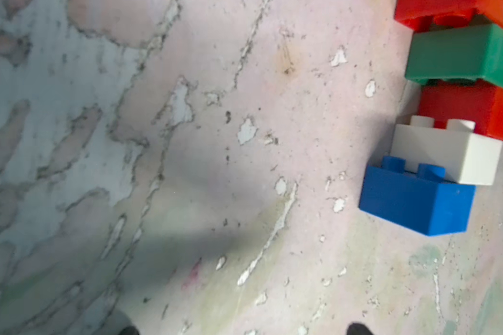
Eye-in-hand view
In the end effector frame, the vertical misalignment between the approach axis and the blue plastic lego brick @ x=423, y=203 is 1.3 centimetres up.
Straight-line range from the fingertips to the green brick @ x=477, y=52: 12.7 centimetres.
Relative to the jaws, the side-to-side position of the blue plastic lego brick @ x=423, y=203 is 7.1 centimetres to the right.
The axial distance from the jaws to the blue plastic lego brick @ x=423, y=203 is 4.1 centimetres.
